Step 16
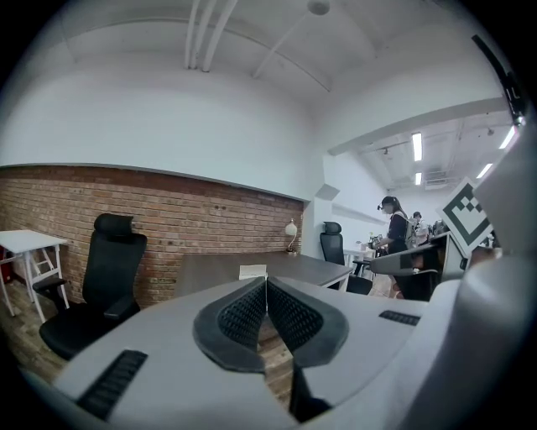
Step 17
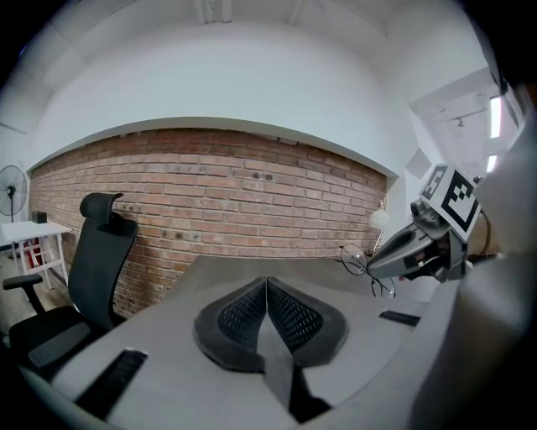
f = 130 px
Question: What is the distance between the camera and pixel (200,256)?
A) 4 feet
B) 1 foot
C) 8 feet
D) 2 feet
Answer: D)

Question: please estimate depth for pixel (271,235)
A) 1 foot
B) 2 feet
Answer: B)

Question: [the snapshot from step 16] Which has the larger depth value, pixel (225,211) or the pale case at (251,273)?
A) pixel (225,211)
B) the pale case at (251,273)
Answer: A)

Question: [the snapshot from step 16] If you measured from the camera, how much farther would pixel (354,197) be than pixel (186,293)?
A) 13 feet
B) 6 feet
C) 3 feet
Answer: B)

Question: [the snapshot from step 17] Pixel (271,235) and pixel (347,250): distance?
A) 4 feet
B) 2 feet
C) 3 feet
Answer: B)

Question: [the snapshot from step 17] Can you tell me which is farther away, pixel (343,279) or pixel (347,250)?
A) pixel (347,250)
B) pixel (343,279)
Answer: A)

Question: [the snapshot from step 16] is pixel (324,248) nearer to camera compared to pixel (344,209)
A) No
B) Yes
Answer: B)

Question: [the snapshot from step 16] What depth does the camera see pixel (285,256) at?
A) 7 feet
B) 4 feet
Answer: B)

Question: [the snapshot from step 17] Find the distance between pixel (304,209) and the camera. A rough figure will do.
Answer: 2 feet

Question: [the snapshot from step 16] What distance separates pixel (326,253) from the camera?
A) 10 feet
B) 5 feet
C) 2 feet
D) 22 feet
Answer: B)

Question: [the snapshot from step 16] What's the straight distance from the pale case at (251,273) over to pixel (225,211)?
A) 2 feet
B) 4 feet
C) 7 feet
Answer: A)

